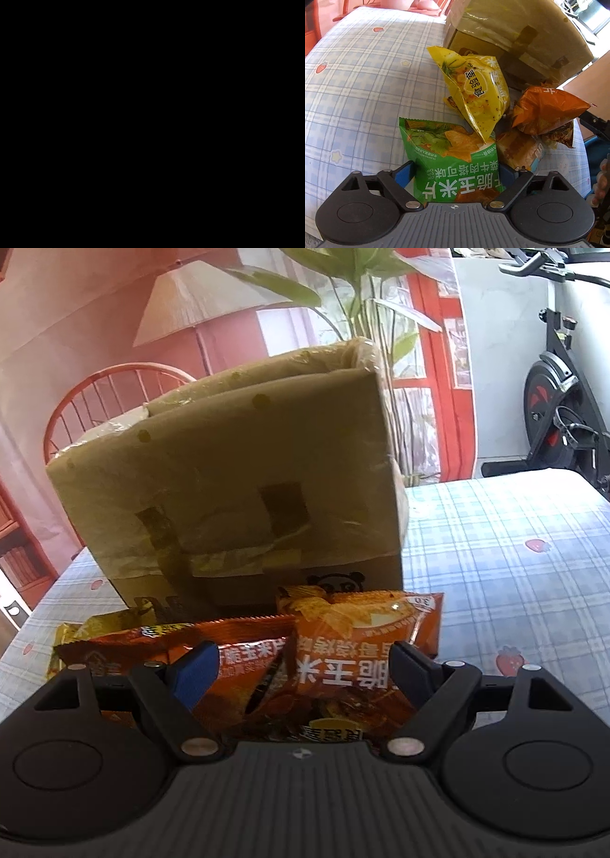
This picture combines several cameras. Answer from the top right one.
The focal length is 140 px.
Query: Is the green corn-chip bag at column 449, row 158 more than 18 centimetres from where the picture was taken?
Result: No.
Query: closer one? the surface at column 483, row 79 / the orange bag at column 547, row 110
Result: The surface at column 483, row 79.
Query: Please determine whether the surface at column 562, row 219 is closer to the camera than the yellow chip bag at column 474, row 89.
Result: Yes.
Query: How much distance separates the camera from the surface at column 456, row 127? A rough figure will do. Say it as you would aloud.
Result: Sixteen centimetres.
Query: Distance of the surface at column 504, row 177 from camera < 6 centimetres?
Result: No.
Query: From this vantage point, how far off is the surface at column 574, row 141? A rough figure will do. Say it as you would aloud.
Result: Thirty-six centimetres.
